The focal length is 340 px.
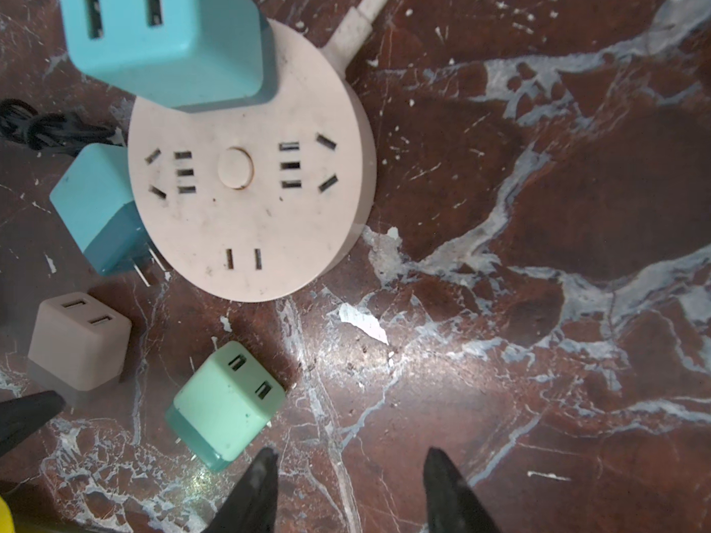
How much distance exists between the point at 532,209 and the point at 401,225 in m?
0.05

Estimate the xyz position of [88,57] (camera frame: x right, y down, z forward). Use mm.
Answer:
(-69, -50, 87)

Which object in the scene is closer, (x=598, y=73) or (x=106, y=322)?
(x=598, y=73)

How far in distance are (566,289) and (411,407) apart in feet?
0.28

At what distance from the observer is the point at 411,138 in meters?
0.14

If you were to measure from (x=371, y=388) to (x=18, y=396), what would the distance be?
0.25m

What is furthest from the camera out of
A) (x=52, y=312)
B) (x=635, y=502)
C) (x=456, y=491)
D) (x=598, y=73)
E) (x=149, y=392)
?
(x=149, y=392)

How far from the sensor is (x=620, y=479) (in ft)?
0.50

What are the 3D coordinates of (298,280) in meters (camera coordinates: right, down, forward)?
(-0.023, 0.005, 0.136)

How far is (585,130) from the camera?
0.13 m

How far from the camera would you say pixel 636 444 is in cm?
14.8

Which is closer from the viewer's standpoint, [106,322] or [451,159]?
[451,159]

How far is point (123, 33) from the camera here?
0.08 metres

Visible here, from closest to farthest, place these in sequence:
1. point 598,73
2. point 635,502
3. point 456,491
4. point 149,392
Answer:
point 456,491
point 598,73
point 635,502
point 149,392

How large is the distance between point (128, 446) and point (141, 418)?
0.02 meters

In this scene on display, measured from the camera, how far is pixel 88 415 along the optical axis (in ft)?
0.71

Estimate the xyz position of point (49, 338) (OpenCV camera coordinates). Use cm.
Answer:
(-16.1, 3.5, 17.6)

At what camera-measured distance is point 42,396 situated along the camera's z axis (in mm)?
142

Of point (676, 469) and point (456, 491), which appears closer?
point (456, 491)

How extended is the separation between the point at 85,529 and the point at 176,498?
0.09 metres

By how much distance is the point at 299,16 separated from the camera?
0.14m

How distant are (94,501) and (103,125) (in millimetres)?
231

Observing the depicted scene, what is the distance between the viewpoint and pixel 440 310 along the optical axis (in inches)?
6.11
